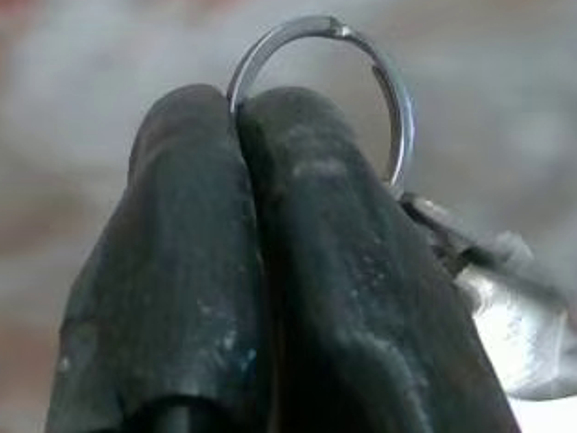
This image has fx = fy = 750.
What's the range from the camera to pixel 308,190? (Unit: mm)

69 mm

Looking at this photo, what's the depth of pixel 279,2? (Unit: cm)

19.5 cm

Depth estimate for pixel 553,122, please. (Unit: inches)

10.5 in

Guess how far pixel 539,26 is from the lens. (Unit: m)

0.241 m

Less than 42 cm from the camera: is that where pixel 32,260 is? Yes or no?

yes

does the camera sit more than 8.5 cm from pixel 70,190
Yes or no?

yes

